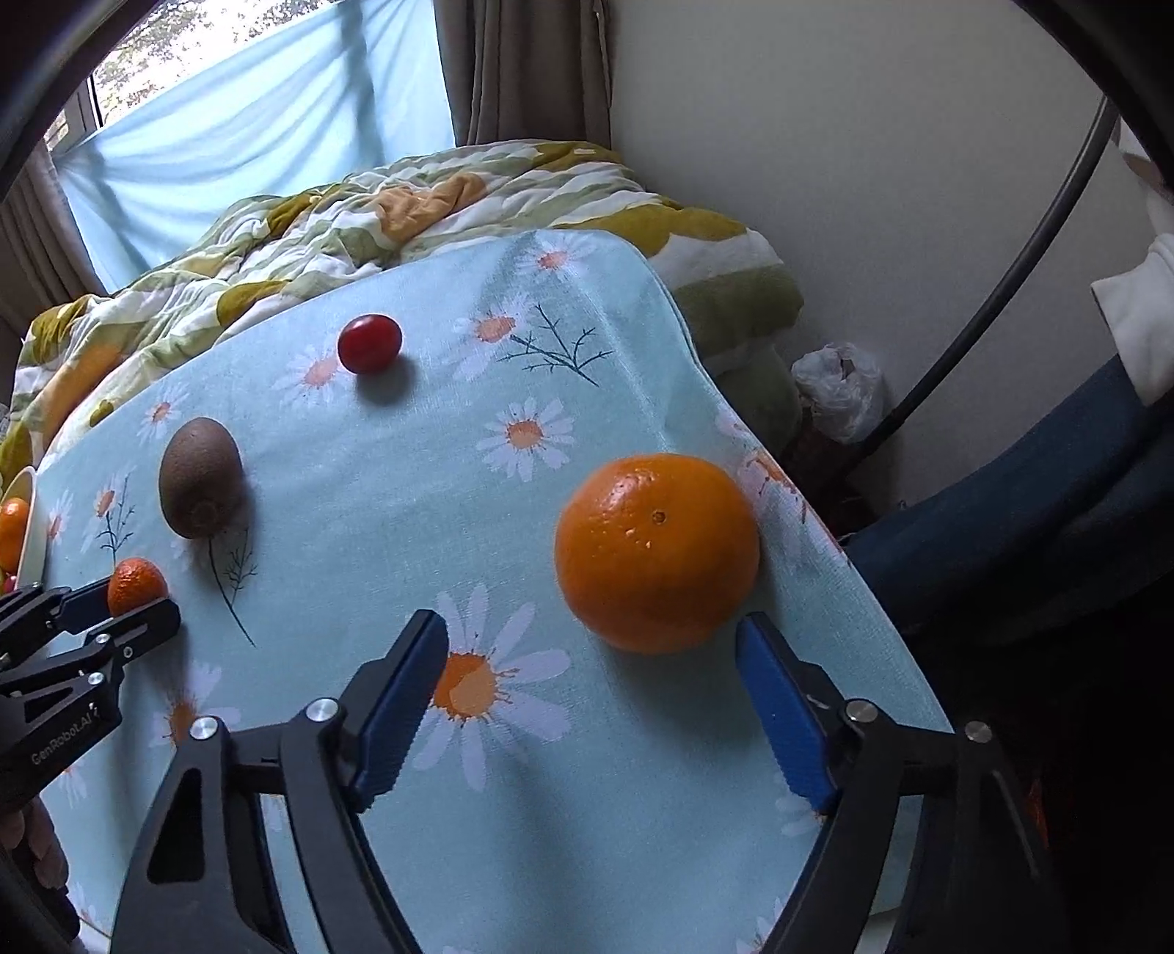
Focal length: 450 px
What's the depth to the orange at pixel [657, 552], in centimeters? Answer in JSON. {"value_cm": 10.8}
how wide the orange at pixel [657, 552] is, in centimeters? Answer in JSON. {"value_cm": 5.7}
